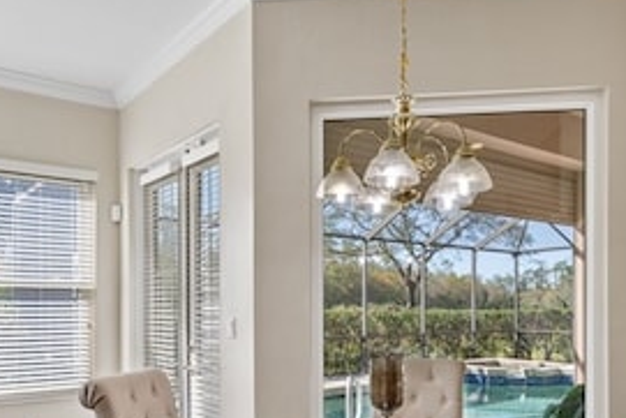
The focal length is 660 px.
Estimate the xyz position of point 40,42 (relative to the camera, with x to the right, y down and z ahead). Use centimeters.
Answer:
(-168, -99, 424)

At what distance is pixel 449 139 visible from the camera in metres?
3.35

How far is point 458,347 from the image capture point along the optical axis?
3.23 meters

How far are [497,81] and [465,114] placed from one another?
20cm

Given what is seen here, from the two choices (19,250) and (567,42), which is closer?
(567,42)

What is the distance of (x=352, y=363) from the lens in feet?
10.8

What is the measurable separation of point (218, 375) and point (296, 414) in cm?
80

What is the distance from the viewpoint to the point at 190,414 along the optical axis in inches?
163

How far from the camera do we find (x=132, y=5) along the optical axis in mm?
3804

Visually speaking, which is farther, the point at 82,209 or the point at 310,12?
the point at 82,209

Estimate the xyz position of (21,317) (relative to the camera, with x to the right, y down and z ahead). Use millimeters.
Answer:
(-2074, 785, 4588)

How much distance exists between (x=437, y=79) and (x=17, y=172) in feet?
9.91

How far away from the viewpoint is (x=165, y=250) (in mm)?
4616

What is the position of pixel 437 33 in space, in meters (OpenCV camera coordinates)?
(0.59, -0.81, 3.33)

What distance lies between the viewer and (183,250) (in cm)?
431

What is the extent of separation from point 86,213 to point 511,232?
10.4 feet

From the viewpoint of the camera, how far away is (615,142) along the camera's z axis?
10.3 ft

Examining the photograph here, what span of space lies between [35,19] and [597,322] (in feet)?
11.2

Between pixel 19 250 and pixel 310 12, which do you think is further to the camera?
pixel 19 250

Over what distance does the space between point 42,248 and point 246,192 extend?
2096mm

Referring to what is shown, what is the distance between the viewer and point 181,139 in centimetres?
423
